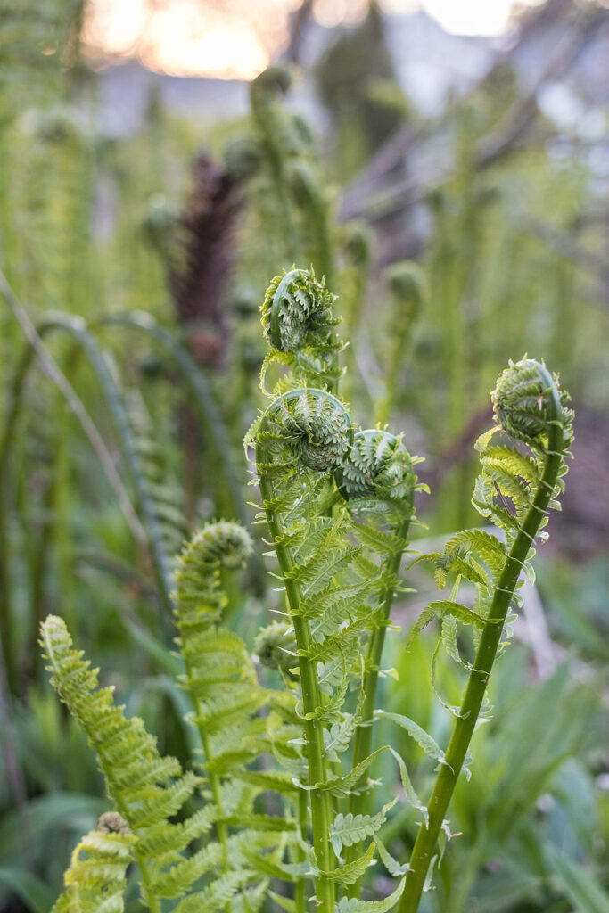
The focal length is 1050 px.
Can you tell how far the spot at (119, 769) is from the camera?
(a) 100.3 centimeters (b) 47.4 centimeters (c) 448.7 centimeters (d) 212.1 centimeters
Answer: b
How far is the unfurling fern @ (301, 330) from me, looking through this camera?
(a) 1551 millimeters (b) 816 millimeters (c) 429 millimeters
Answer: c
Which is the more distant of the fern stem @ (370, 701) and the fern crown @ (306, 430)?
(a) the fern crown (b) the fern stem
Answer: b
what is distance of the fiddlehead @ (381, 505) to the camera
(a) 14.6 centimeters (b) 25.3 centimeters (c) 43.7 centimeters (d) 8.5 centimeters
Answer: c
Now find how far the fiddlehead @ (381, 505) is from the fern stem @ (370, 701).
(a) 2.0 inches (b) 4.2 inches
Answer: b
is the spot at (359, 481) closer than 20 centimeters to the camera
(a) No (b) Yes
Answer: a
